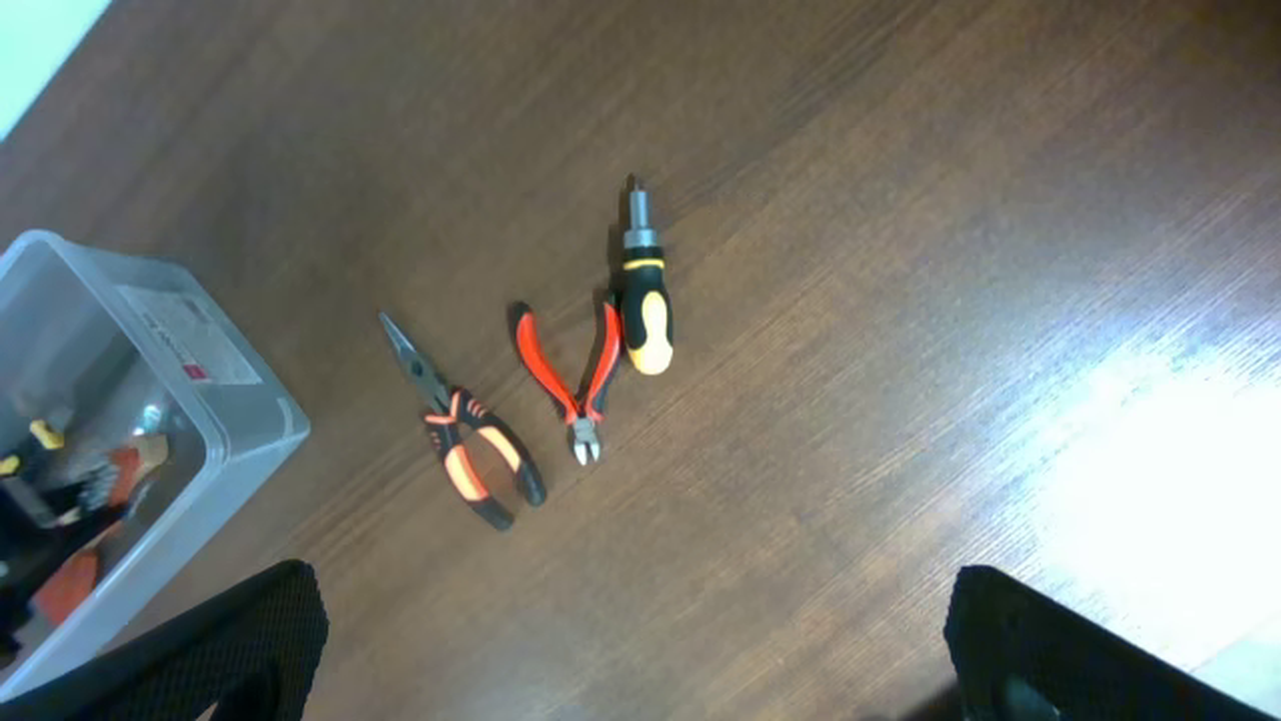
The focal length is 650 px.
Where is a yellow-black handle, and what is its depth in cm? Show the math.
Position in the image: (647, 301)
Edges: (646, 249), (646, 373)
Apparent span = 373 - 249 = 124 px
Physical span ≈ 7.4 cm
Distance = focal length × physical span / apparent span = 650 × 7.4 / 124 = 38.8 cm
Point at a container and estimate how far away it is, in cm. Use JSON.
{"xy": [83, 353], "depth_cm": 46.8}
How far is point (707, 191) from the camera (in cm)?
40.2
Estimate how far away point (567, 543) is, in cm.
42.9
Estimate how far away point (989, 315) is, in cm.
37.5
